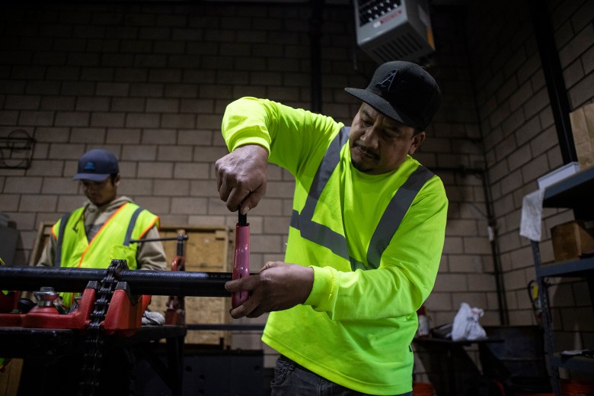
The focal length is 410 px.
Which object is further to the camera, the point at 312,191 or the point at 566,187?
the point at 566,187

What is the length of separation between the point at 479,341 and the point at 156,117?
3915 mm

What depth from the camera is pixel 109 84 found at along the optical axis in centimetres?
465

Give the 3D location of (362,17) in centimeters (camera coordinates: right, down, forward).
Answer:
(62, -170, 385)

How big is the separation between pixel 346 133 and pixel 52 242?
2.34 m

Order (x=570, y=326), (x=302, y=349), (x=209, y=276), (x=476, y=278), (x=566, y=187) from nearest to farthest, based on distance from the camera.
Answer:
1. (x=209, y=276)
2. (x=302, y=349)
3. (x=566, y=187)
4. (x=570, y=326)
5. (x=476, y=278)

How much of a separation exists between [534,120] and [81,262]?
3.98 metres

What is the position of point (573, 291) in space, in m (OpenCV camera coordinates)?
(2.23, 0.75, 3.28)

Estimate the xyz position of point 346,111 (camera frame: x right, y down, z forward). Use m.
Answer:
(0.58, -0.99, 4.68)

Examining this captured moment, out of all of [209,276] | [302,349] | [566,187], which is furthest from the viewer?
[566,187]

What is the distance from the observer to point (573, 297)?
3.29 metres

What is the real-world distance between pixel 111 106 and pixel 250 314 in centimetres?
436

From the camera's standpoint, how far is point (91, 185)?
2691 mm

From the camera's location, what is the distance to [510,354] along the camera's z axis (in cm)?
346

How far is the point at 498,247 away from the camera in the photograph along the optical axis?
14.4 feet

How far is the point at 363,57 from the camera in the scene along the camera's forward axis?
490 cm

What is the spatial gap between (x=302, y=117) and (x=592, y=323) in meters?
3.10

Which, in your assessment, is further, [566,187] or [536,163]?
[536,163]

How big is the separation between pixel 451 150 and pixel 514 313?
185 centimetres

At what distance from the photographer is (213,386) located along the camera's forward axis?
3.43 meters

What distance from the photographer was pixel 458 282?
4.29 m

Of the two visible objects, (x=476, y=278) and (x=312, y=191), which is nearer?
(x=312, y=191)

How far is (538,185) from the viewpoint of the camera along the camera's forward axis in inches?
136
